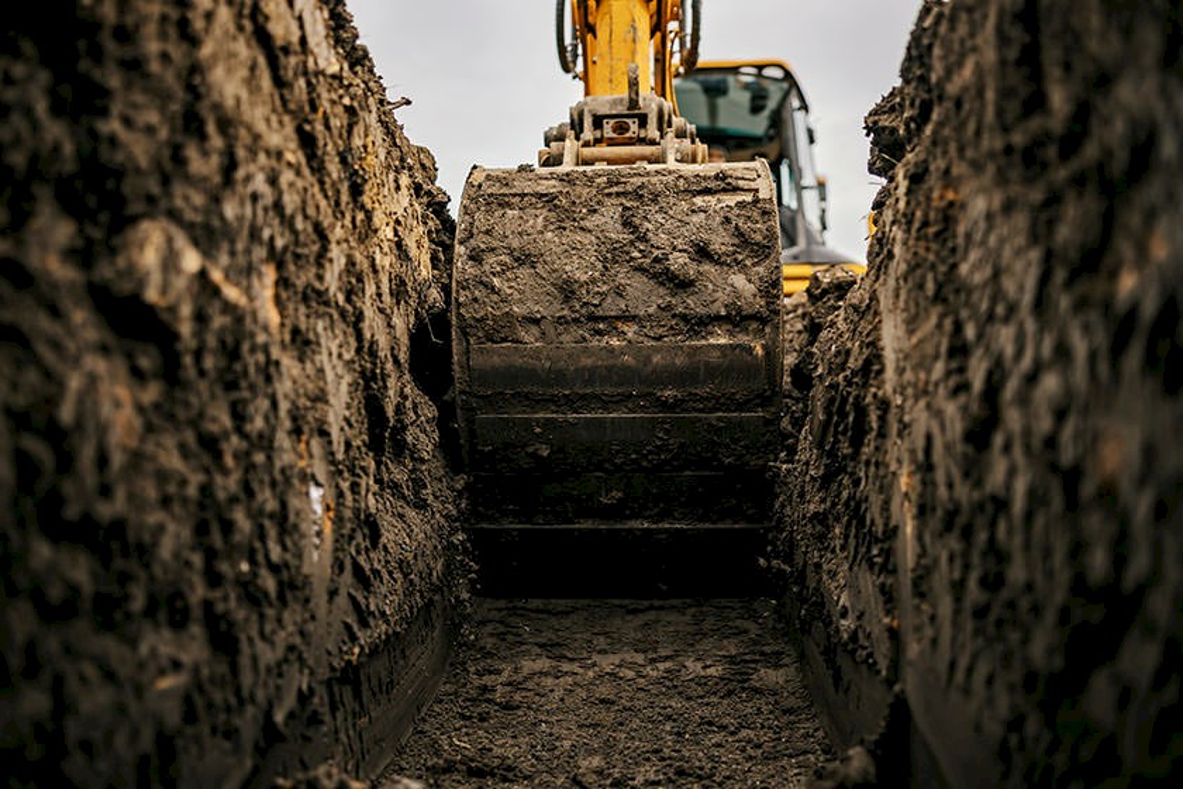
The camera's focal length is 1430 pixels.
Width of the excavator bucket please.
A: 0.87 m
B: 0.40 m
A: 0.87 m

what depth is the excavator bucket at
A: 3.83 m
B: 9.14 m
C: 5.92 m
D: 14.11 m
A: 3.83 m

